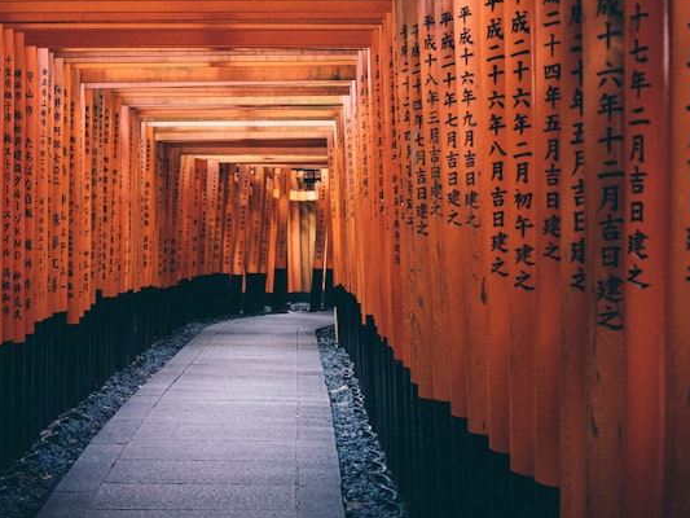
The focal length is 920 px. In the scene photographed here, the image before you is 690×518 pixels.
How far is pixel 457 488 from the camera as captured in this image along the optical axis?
213 inches

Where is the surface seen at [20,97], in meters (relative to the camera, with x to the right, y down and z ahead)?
(-2.78, -1.38, 7.61)

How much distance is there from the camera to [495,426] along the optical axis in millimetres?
4393

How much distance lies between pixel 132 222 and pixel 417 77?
851 cm

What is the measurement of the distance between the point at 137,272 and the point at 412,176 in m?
9.14

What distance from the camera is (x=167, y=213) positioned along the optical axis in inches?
666

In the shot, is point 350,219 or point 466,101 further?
point 350,219

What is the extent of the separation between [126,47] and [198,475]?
373 cm

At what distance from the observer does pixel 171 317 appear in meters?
18.2

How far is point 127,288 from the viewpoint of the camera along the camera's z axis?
13482mm

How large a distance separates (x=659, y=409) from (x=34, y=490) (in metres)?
5.55

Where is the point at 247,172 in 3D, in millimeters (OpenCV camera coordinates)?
(-2327, -2064, 21972)

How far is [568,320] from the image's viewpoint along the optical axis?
140 inches

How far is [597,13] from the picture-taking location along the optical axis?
10.9 feet

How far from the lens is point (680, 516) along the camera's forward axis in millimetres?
2818

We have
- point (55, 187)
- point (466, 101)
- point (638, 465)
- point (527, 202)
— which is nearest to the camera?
point (638, 465)

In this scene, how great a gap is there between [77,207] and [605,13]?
778cm

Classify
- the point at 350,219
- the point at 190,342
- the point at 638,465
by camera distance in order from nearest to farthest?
the point at 638,465 < the point at 350,219 < the point at 190,342

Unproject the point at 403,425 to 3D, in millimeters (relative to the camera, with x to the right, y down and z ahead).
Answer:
(440, 1292, 7376)

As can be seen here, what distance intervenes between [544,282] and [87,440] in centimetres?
648

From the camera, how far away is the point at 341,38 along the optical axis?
805 centimetres

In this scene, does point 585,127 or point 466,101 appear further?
point 466,101
